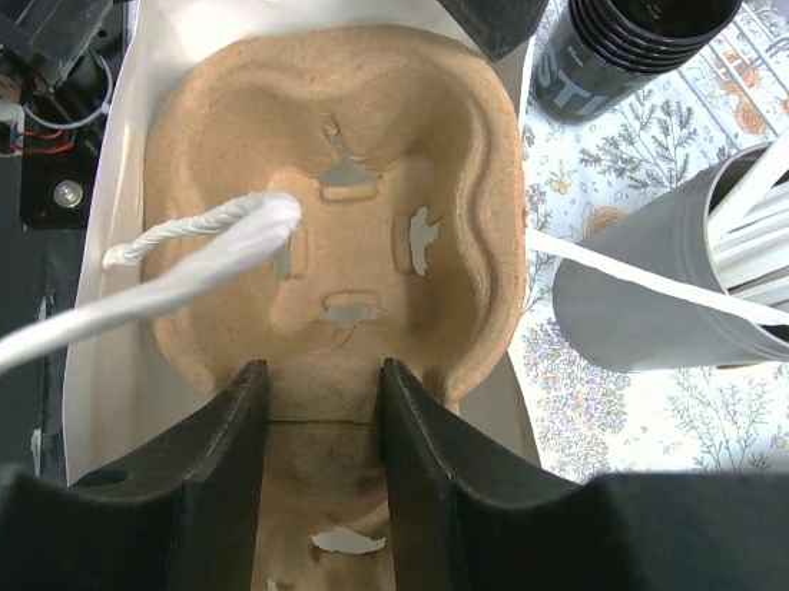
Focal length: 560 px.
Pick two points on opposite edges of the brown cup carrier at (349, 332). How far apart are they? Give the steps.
Real span ≈ 9.3 cm
Edge pixels: (156, 336), (514, 329)
Span in the image = √((514 - 156)² + (336 - 329)²) = 358 px
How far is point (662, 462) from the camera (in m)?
0.395
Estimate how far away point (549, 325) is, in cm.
40.7
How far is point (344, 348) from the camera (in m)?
0.158
